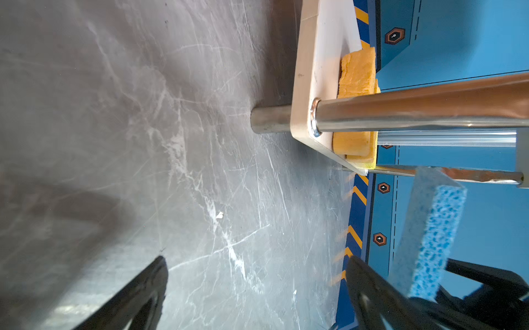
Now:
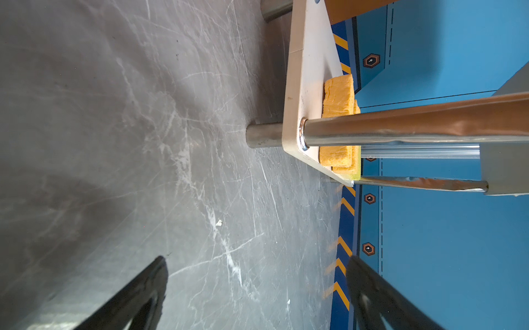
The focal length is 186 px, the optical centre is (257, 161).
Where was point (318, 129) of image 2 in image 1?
[333, 111]
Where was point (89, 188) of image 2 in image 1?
[61, 179]
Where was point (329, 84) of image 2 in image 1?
[347, 59]
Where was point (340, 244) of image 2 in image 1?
[349, 233]
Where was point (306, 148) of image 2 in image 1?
[318, 133]
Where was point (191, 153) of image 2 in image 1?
[186, 139]
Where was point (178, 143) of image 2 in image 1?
[170, 127]
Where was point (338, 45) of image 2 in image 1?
[358, 18]
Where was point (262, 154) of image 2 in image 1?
[269, 140]
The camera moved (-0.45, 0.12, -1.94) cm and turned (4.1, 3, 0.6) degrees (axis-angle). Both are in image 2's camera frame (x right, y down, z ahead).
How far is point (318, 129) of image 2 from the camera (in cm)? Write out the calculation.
In image 1: (333, 111)
Lens distortion: small
Without the rotation = (333, 111) rotated by (-4.1, -3, -0.6) degrees = (320, 125)
Shift in y = 125 − 129 = -4 px, too small to triangulate
Depth ≈ 16.9 cm
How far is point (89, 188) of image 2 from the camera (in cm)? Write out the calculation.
In image 1: (61, 179)
Lens distortion: small
Without the rotation = (61, 179) rotated by (-4.1, -3, -0.6) degrees = (37, 196)
Shift in x = 37 − 89 = -52 px
Pixels from centre = 37 − 257 = -220 px
Depth = (focal length × move right − pixels from centre × move ahead) ÷ shift = (186 × (-0.45) − (-220) × (-1.94)) ÷ (-52) = (-83.7 − 426.8) ÷ (-52) = -510.5 ÷ (-52) = 9.8 cm
